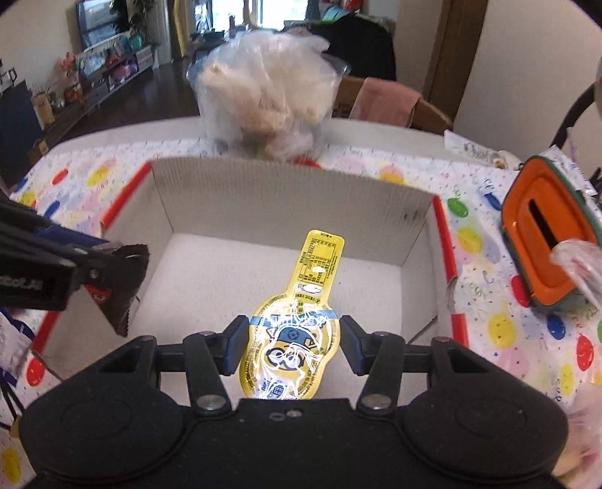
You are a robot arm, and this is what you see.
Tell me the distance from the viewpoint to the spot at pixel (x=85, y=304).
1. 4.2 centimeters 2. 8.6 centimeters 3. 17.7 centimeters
3
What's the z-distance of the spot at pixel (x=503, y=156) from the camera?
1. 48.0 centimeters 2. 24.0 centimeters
1
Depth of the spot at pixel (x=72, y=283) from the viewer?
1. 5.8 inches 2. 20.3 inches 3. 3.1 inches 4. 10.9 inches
3
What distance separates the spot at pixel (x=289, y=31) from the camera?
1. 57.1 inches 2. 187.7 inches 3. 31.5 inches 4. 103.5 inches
1
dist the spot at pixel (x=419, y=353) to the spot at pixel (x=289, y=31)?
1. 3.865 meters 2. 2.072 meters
2
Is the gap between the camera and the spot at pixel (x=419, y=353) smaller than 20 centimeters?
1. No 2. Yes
2
